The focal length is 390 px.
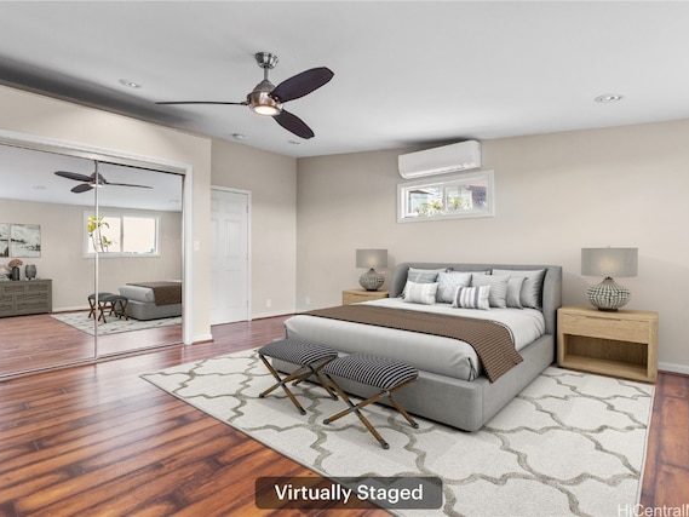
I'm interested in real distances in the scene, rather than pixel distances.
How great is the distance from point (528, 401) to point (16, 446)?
3536mm

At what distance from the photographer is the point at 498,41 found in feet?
9.35

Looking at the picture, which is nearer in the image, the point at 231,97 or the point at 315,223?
the point at 231,97

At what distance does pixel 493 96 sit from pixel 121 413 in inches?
164

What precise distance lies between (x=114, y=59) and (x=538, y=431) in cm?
425

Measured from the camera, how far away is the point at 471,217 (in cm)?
538

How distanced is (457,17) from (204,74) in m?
2.15

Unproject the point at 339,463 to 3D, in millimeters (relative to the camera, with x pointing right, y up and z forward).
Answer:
(-30, -1137, 2186)

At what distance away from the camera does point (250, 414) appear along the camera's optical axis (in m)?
2.79

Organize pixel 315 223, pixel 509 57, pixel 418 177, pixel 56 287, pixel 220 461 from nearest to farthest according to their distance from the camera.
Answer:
pixel 220 461, pixel 509 57, pixel 56 287, pixel 418 177, pixel 315 223

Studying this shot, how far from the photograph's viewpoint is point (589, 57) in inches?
119

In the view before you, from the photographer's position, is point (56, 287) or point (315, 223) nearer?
point (56, 287)

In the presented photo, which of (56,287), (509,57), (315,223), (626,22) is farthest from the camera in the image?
(315,223)

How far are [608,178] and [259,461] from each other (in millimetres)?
4556

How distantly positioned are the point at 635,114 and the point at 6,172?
6058 mm

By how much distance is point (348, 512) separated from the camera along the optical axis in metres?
1.79

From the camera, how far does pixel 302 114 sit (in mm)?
4441

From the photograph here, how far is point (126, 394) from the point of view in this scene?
313 cm

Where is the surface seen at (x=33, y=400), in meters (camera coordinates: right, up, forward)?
(-2.42, -1.10, 2.96)

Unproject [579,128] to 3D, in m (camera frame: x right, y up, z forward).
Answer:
(2.69, 1.49, 4.63)

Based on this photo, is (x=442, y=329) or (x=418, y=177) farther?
(x=418, y=177)

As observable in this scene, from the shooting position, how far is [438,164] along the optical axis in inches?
209

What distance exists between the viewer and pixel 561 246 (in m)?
4.75
